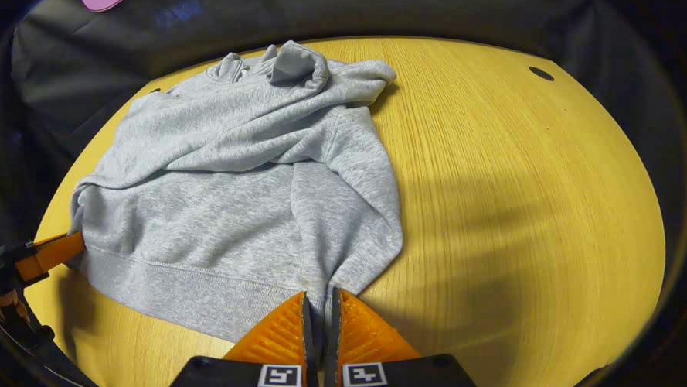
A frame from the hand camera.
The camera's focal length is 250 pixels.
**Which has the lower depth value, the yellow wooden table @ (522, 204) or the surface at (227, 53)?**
The yellow wooden table @ (522, 204) is closer to the camera.

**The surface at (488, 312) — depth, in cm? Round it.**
13 centimetres from the camera.

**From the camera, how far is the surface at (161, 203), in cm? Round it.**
18 centimetres.

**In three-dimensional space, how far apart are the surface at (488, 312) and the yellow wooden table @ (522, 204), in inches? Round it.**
roughly 4 inches

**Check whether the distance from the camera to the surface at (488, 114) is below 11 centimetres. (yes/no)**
no

